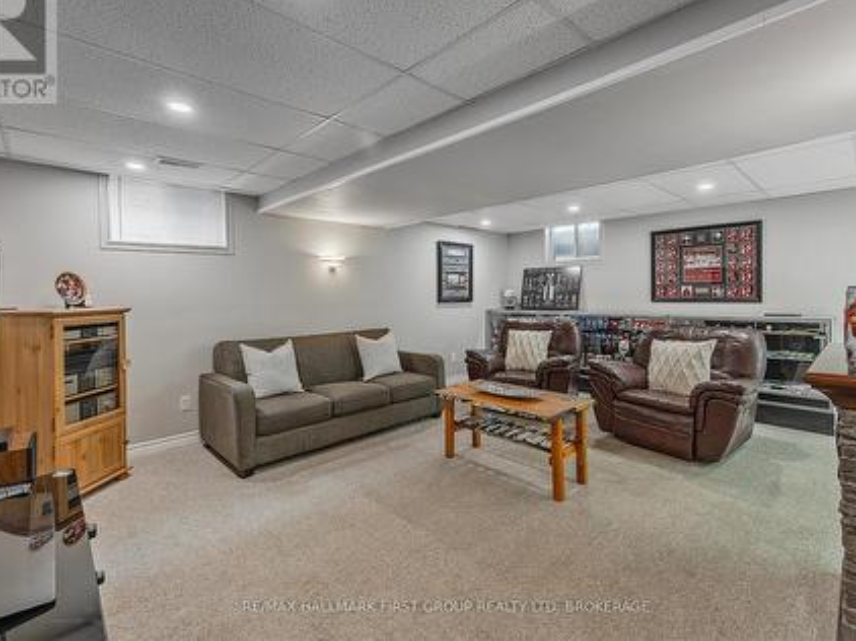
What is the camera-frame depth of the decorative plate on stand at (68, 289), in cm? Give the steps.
Opposite edges: (70, 271), (70, 308)
Actual size across the line of sight ≈ 26.9 cm
Size in the image = 308 - 271 = 37 px
Focal length ≈ 420 px
Depth = focal length * actual size / size in the image = 420 * 26.9 / 37 = 305.4 cm
